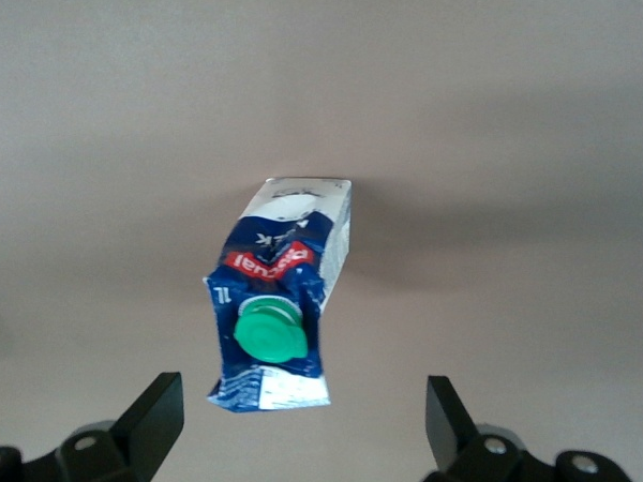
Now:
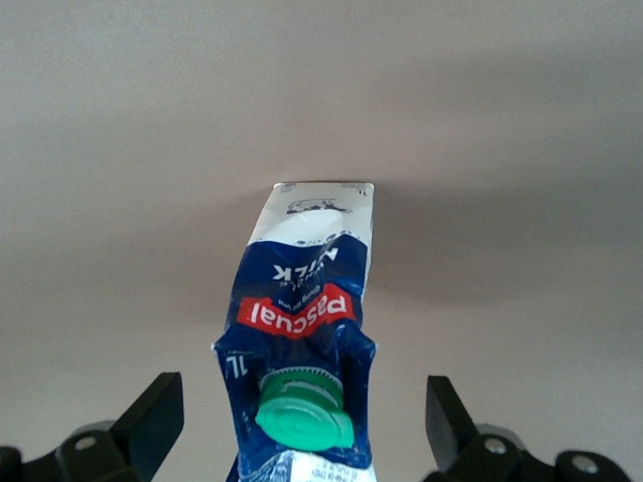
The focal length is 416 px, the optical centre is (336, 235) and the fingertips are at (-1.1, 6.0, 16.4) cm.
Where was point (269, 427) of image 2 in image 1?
[244, 341]
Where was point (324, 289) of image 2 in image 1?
[292, 245]
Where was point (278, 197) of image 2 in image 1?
[267, 188]
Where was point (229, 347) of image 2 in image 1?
[217, 280]
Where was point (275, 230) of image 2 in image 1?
[261, 209]
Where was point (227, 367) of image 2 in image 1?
[215, 295]
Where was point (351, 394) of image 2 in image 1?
[307, 318]
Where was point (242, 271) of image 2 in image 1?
[232, 235]
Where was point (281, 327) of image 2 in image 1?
[258, 272]
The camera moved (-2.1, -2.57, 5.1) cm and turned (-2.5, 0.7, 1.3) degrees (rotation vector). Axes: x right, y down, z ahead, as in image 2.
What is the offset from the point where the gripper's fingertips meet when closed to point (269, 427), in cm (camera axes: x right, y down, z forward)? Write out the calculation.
In image 1: (244, 341)
Lens distortion: small
With the camera's turn undone = (244, 341) rotated by (2.5, -0.7, -1.3) degrees = (242, 324)
Disparity in y = 324 - 427 = -103 px
Pixels from centre = 324 - 235 = 89 px
Depth = (focal length * move down - pixels from centre * move ahead) / disparity = (416 * (-2.57) - 89 * 5.1) / (-103) = (-1069.12 - 453.9) / (-103) = -1523.02 / (-103) = 14.8 cm
Right of the camera = (x - centre x) * depth / focal length = (269 - 336) * 14.8 / 416 = -2.4 cm
Down from the camera = (y - centre y) * depth / focal length = (427 - 235) * 14.8 / 416 = 6.8 cm
From the fingertips = (right, down, depth) - fingertips = (-2.4, 6.8, 14.8) - (-1.1, 6.0, 16.4) = (-1.3, 0.8, -1.6) cm
Is that point where the fingertips would close? yes
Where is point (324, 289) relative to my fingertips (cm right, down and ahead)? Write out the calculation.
In image 1: (292, 245)
Lens distortion: small
With the camera's turn undone = (292, 245) rotated by (2.5, -0.7, -1.3) degrees = (287, 228)
Disparity in y = 228 - 289 = -61 px
Pixels from centre = 228 - 235 = -7 px
Depth = (focal length * move down - pixels from centre * move ahead) / disparity = (416 * (-2.57) - (-7) * 5.1) / (-61) = (-1069.12 - (-35.7)) / (-61) = -1033.42 / (-61) = 16.9 cm
Right of the camera = (x - centre x) * depth / focal length = (324 - 336) * 16.9 / 416 = -0.5 cm
Down from the camera = (y - centre y) * depth / focal length = (289 - 235) * 16.9 / 416 = 2.2 cm
From the fingertips = (right, down, depth) - fingertips = (-0.5, 2.2, 16.9) - (-1.1, 6.0, 16.4) = (0.6, -3.8, 0.5) cm
Is that point where the fingertips would close? no
